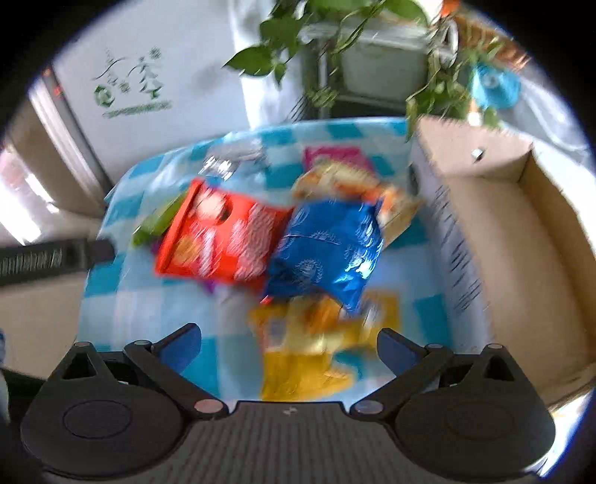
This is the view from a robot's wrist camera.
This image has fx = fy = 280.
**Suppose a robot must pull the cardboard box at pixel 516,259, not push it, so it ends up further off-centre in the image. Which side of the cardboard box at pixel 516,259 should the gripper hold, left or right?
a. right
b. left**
a. right

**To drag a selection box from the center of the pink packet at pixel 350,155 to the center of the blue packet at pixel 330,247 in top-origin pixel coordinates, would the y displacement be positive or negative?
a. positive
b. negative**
a. positive

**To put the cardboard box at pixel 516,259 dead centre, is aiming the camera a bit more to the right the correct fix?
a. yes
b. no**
a. yes

